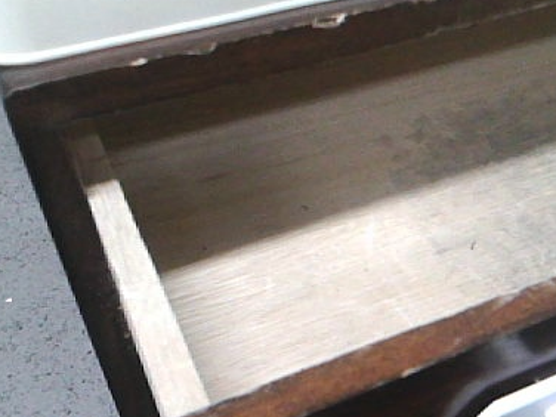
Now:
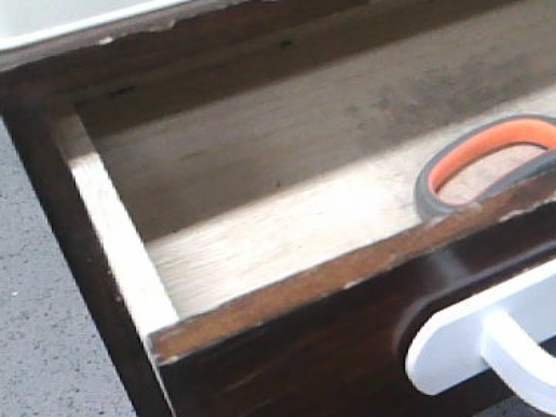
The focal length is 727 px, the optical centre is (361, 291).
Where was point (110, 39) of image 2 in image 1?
[143, 60]
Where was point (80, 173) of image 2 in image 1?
[98, 203]
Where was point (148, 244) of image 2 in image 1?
[163, 278]
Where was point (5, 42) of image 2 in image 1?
[26, 56]
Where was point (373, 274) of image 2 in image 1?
[435, 360]
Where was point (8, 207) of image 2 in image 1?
[7, 207]
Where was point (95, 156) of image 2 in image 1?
[115, 183]
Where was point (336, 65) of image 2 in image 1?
[368, 89]
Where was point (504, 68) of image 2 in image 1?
[546, 105]
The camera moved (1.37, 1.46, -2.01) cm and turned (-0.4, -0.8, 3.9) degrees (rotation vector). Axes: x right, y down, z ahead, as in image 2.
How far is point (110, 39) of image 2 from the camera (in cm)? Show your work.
Match in image 1: (143, 60)
Lens distortion: small
Corrected for the turn = (143, 60) rotated by (0.4, 0.8, -3.9) degrees = (138, 70)
Shift in y = 70 - 39 = 31 px
Pixels from centre = 70 - 291 = -221 px
Depth = (focal length * move down - pixels from centre * move ahead) / shift = (727 * 1.46 - (-221) * (-2.01)) / 31 = (1061.42 - 444.21) / 31 = 617.21 / 31 = 19.9 cm
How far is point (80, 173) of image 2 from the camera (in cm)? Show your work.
Match in image 1: (98, 203)
Lens distortion: small
Corrected for the turn = (98, 203) rotated by (0.4, 0.8, -3.9) degrees = (104, 216)
Shift in y = 216 - 173 = 43 px
Pixels from centre = 216 - 291 = -75 px
Depth = (focal length * move down - pixels from centre * move ahead) / shift = (727 * 1.46 - (-75) * (-2.01)) / 43 = (1061.42 - 150.75) / 43 = 910.67 / 43 = 21.2 cm
